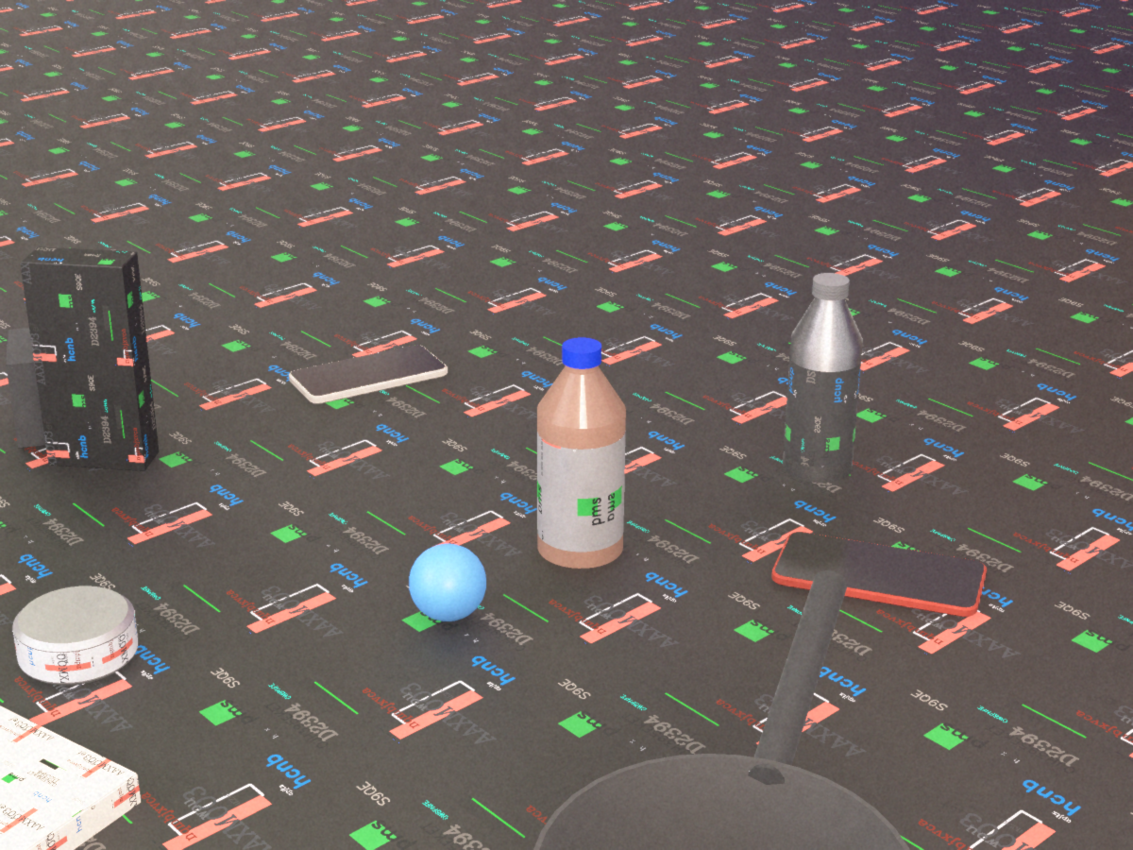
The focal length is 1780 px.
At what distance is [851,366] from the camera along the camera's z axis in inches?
58.91

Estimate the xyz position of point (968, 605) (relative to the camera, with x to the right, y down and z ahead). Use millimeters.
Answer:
(303, 137, 1345)

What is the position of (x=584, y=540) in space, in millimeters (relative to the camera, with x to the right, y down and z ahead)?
(14, 91, 1397)

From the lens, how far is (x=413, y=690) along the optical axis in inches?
49.49

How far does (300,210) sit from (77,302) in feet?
2.291

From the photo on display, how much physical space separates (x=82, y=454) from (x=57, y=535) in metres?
0.118

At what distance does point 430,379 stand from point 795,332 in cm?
39.3

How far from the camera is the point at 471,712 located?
1234 millimetres

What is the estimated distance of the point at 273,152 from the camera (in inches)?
93.10

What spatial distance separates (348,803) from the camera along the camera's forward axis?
3.755ft

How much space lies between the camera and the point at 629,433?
63.89 inches

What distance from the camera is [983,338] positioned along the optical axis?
5.968 feet

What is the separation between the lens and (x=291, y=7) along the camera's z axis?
10.189ft

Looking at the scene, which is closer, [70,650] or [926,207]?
[70,650]

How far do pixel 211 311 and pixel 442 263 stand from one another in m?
0.275

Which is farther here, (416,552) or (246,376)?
(246,376)

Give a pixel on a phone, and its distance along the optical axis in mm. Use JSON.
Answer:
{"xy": [884, 572], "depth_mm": 1388}

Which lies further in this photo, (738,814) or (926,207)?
(926,207)
